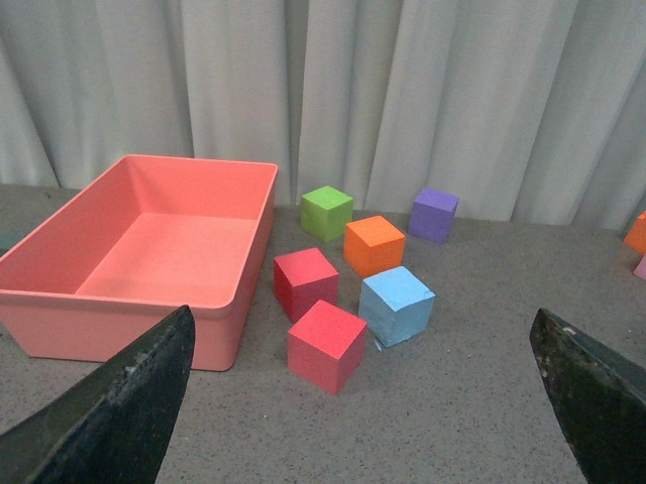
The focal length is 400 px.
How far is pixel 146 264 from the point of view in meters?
0.56

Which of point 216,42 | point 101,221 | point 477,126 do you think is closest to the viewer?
point 101,221

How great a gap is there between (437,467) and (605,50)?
604 millimetres

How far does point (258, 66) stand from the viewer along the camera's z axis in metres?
0.60

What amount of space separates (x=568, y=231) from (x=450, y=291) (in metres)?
0.32

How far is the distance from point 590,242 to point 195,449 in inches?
27.19

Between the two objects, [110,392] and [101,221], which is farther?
[101,221]

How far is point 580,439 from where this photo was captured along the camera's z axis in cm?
8.2

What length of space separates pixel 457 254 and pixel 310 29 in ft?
1.30

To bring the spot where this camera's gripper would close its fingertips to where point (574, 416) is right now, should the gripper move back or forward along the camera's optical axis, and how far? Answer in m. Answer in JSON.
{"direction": "back", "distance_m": 0.018}

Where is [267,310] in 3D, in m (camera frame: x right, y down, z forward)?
(-0.067, 0.077, 0.502)

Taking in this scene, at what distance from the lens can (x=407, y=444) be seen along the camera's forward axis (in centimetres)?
36.6

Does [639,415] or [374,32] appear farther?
[374,32]

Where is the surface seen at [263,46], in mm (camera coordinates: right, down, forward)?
(-86, -296, 590)

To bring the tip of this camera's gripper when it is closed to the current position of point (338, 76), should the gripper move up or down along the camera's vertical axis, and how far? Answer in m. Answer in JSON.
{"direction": "up", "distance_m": 0.273}

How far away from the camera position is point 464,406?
402 mm

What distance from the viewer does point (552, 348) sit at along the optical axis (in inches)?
3.56

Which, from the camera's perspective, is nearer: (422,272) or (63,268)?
(63,268)

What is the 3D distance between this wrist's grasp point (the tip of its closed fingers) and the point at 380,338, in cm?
38.0

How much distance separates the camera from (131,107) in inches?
25.36

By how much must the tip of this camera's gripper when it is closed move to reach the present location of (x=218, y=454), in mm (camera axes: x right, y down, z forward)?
(-101, 162, 247)

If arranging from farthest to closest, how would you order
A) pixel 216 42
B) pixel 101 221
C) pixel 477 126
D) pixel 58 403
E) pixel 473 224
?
pixel 473 224 > pixel 477 126 > pixel 216 42 > pixel 101 221 > pixel 58 403

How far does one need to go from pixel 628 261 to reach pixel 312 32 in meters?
0.61

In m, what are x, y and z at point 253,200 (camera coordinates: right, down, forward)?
(-0.112, -0.078, 0.661)

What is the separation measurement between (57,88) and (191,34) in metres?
0.26

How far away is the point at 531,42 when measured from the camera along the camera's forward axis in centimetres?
55.7

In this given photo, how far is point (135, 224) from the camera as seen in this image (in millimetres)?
648
